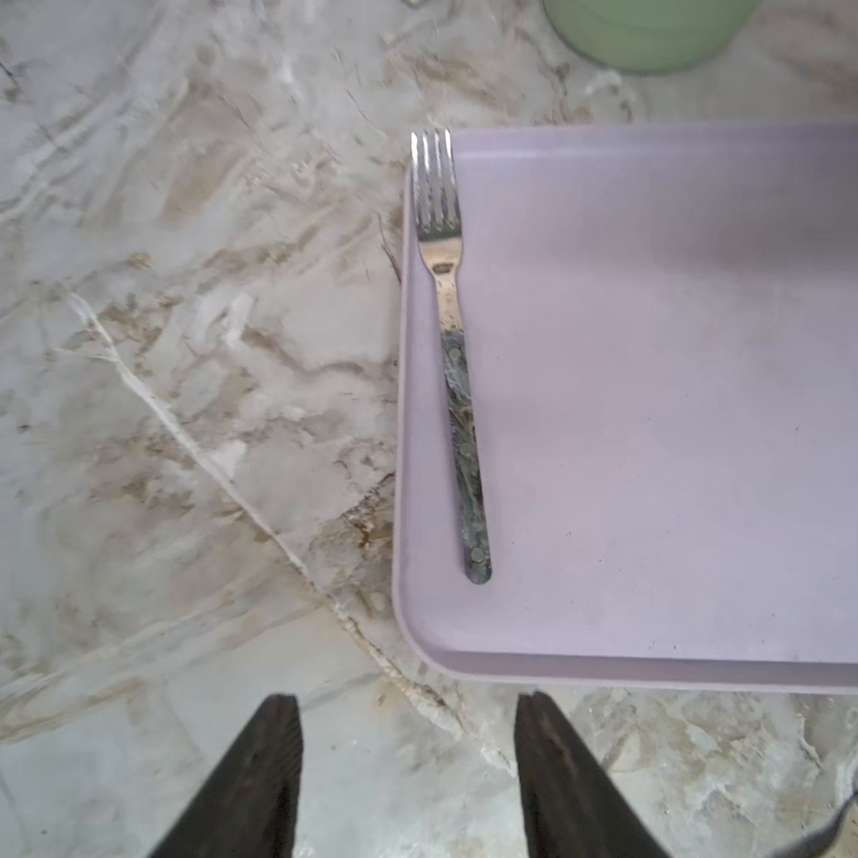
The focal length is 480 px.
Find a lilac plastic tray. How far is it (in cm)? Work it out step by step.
Position in the image: (786, 326)
Endpoints: (751, 126), (751, 686)
Span in the image = 686 - 126 = 560 px
Real span: about 27.3 cm
Distance from the camera = focal length * real span / span in the image = 480 * 27.3 / 560 = 23.4 cm
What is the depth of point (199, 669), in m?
0.216
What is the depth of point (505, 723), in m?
0.206
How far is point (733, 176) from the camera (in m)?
0.268
